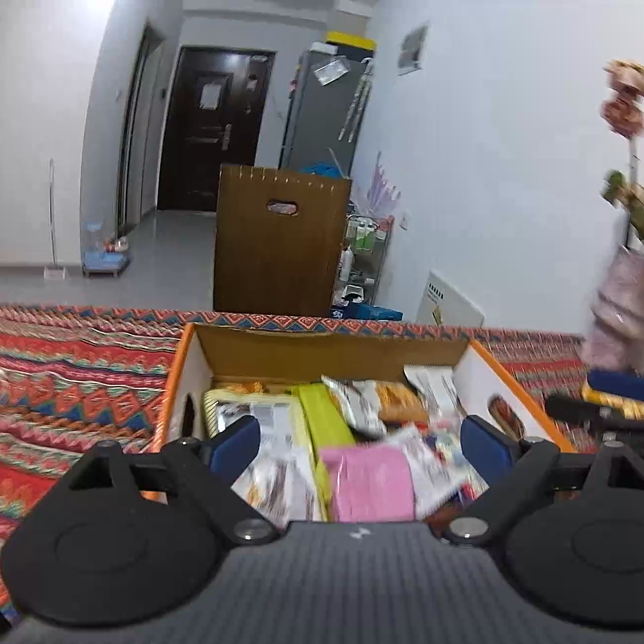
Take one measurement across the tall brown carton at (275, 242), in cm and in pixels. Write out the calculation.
Actual size ≈ 37.5 cm
Edges: (215, 237), (341, 249)
Apparent size = √((341 − 215)² + (249 − 237)²) = 127 px
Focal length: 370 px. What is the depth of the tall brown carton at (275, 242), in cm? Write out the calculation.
Depth = focal length × actual size ÷ apparent size = 370 × 37.5 ÷ 127 = 109.3 cm
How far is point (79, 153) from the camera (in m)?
1.689
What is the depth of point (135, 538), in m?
0.048
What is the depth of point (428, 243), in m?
1.595
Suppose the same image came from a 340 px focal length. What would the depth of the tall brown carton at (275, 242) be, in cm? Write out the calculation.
Depth = focal length × actual size ÷ apparent size = 340 × 37.5 ÷ 127 = 100.4 cm
